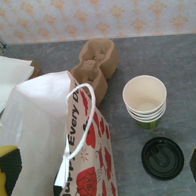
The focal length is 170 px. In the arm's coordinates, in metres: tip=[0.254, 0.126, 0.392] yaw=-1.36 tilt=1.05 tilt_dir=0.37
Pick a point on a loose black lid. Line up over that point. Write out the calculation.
Loose black lid: pixel (162, 157)
Spot straight below the gripper: (149, 189)
Error right in the picture ≈ 0.041 m
Error up in the picture ≈ 0.060 m
Picture right, in the arm's axes = (cos(yaw), sin(yaw)) = (cos(-1.36), sin(-1.36)) = (0.209, -0.978)
Picture up, in the arm's axes = (-sin(yaw), cos(yaw)) = (0.978, 0.209)
Move = error right * picture right + error up * picture up = 0.041 * (0.209, -0.978) + 0.060 * (0.978, 0.209) = (0.067, -0.028) m
New position = tip + move = (0.254, 0.126) + (0.067, -0.028) = (0.321, 0.098) m
Distance to move = sqrt(0.067^2 + (-0.028)^2) = 0.073 m
Lined up before moving (within 0.02 m)? 0.073 >= 0.02, so no
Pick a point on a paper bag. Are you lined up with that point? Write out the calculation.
Paper bag: pixel (90, 135)
Spot straight below the gripper: (149, 189)
Error right in the picture ≈ -0.080 m
Error up in the picture ≈ 0.079 m
Picture right, in the arm's axes = (cos(yaw), sin(yaw)) = (cos(-1.36), sin(-1.36)) = (0.209, -0.978)
Picture up, in the arm's axes = (-sin(yaw), cos(yaw)) = (0.978, 0.209)
Move = error right * picture right + error up * picture up = -0.080 * (0.209, -0.978) + 0.079 * (0.978, 0.209) = (0.061, 0.095) m
New position = tip + move = (0.254, 0.126) + (0.061, 0.095) = (0.315, 0.221) m
Distance to move = sqrt(0.061^2 + 0.095^2) = 0.113 m
Lined up (within 0.02 m)? 0.113 >= 0.02, so no
